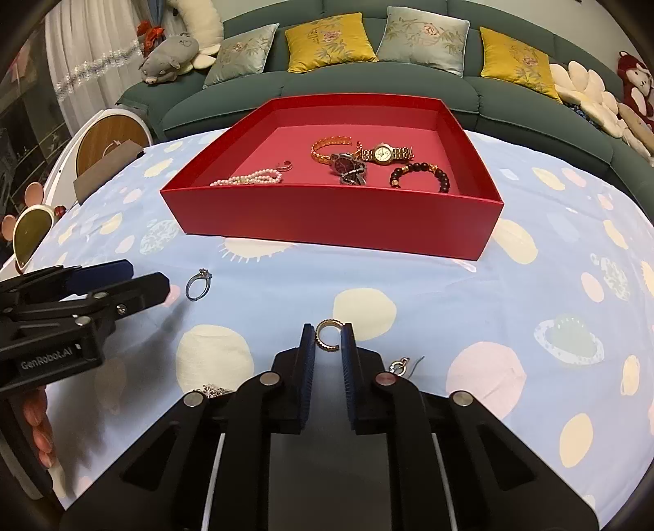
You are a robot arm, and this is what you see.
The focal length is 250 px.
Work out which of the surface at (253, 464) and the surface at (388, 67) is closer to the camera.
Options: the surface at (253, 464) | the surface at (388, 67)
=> the surface at (253, 464)
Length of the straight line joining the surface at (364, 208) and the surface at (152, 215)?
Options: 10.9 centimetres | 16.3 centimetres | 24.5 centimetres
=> 24.5 centimetres
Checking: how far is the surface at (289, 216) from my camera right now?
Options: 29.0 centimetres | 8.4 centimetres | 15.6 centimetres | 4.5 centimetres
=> 15.6 centimetres
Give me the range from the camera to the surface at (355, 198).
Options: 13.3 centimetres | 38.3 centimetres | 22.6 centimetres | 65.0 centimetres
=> 13.3 centimetres
